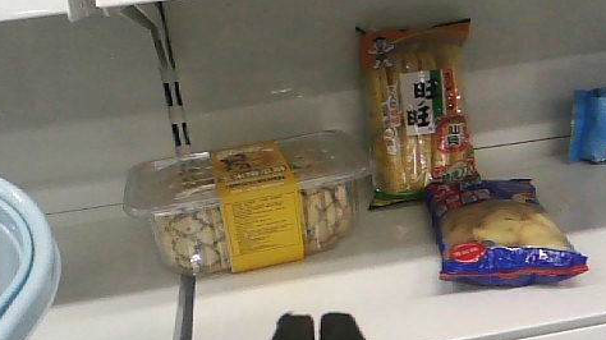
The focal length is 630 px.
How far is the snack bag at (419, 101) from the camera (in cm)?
70.7
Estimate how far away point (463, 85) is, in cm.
71.8
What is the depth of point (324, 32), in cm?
73.4
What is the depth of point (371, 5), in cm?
72.9
